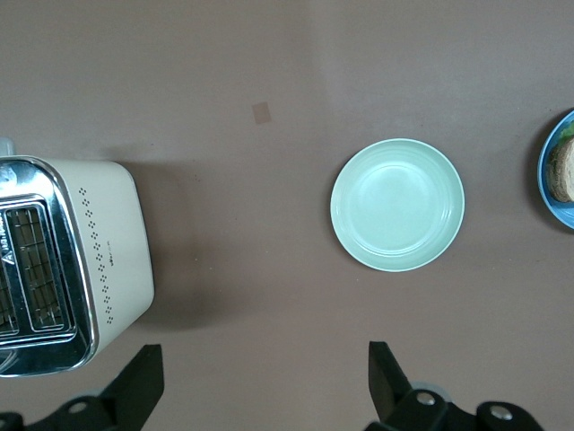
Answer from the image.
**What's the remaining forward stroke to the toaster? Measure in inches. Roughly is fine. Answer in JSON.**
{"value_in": 9}

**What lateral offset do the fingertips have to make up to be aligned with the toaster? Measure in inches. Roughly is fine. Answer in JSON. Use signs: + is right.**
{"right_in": -9}

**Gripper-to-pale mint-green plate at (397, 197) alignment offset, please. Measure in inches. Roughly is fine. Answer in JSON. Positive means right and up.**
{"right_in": 7, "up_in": 2}

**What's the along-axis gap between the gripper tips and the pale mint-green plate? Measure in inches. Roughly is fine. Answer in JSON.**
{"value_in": 15}

